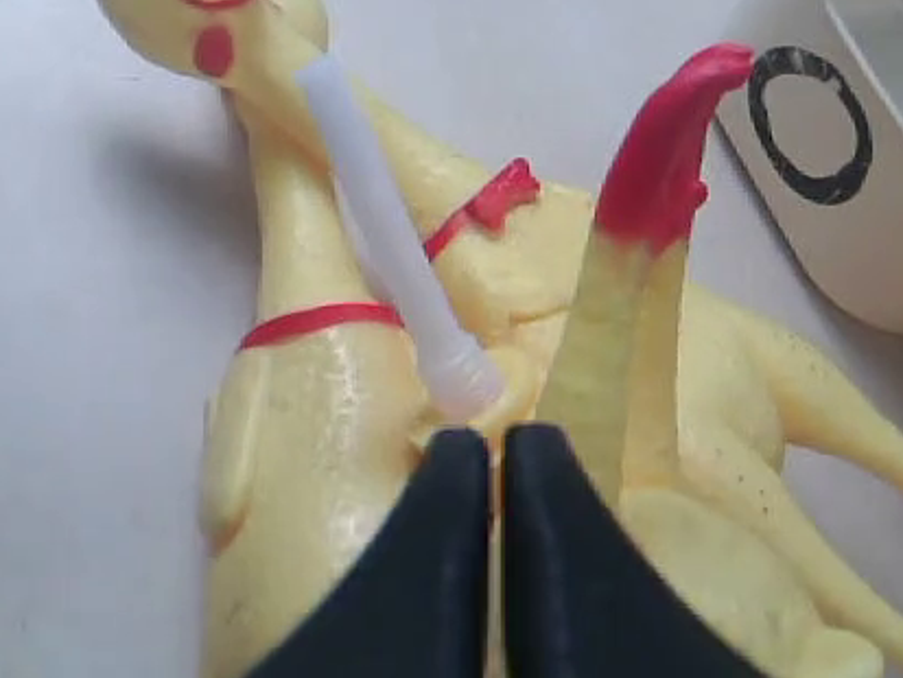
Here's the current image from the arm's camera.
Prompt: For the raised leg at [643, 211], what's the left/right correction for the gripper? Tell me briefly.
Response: Something like 1.1 inches right.

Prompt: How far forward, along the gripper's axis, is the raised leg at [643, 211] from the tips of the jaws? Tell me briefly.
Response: The raised leg at [643, 211]: 3.1 inches.

